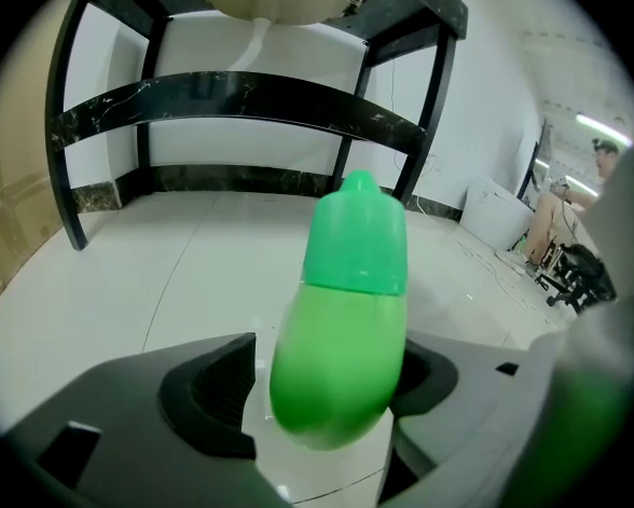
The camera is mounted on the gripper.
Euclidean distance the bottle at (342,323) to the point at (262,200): 696 mm
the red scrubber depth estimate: not found
